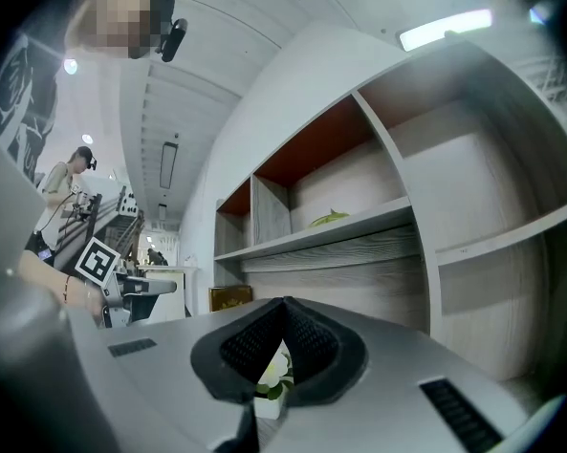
Who's farther from the camera here, the surface at (190, 227) or the surface at (387, 147)?
the surface at (190, 227)

the surface at (323, 158) or the surface at (349, 229) nearer to camera
the surface at (349, 229)

What distance separates the surface at (169, 112) from the surface at (190, 227)?
168.2 cm

Give me the range from the camera to the surface at (169, 112).
128.0 cm

Could you check if the surface at (369, 140) is closer to the camera than 70 cm? (yes/no)
yes

I need the actual distance from the surface at (369, 140) to the surface at (387, 147), not the on-screen one.
18.8 cm

The surface at (323, 158) and the surface at (290, 139): distance?
10.8 cm

